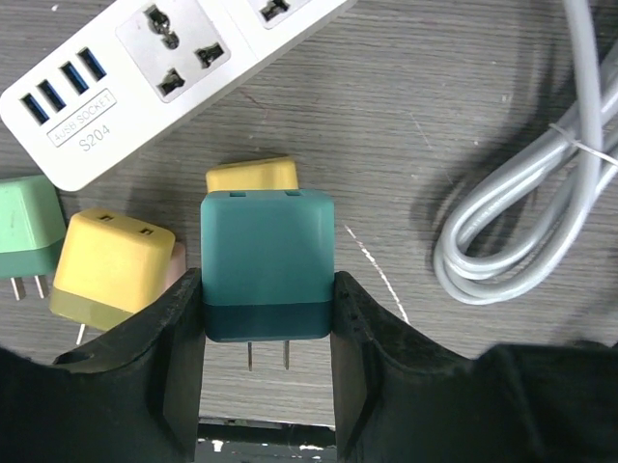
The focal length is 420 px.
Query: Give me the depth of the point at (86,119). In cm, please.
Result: 16.3 cm.
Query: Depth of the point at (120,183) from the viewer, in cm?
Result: 20.2 cm.
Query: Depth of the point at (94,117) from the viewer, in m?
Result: 0.163 m.
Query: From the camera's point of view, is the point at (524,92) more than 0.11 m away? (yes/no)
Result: Yes.
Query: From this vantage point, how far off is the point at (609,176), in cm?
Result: 17.8 cm.
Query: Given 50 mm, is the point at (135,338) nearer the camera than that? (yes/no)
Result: No.
